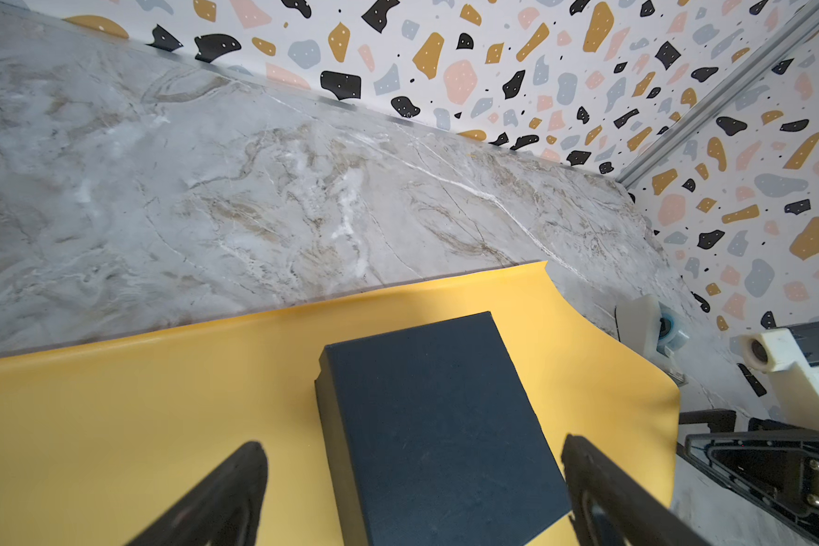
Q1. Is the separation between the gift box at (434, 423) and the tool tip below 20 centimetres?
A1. Yes

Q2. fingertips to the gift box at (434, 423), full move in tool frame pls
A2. 1.0 centimetres right, 6.5 centimetres down and 6.5 centimetres forward

